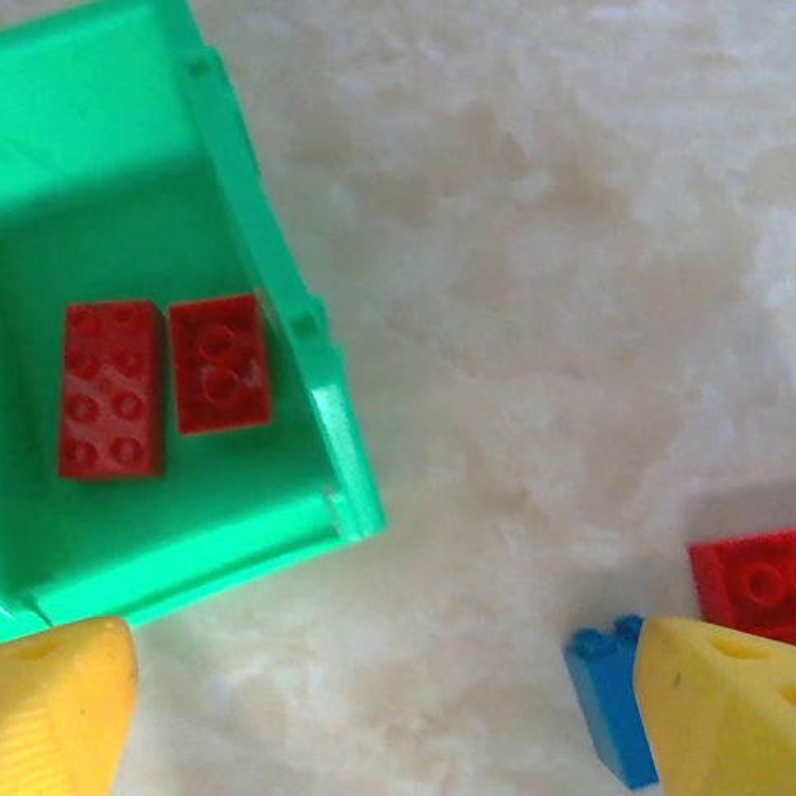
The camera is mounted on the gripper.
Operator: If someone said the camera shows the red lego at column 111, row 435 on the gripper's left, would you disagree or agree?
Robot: Agree
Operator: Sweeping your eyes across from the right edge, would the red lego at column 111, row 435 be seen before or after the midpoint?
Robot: After
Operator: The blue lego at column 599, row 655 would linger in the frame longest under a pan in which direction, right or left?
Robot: Right
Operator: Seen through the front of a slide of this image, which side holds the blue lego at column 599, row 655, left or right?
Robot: Right
